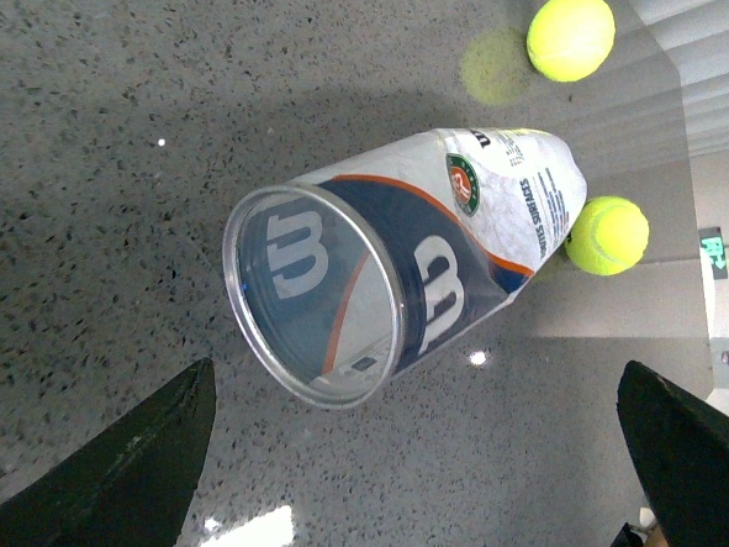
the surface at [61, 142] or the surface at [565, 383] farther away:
the surface at [565, 383]
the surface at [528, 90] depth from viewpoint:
41 cm
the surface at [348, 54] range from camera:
24 cm
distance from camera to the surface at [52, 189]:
14 cm
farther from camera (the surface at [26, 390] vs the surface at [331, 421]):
the surface at [331, 421]
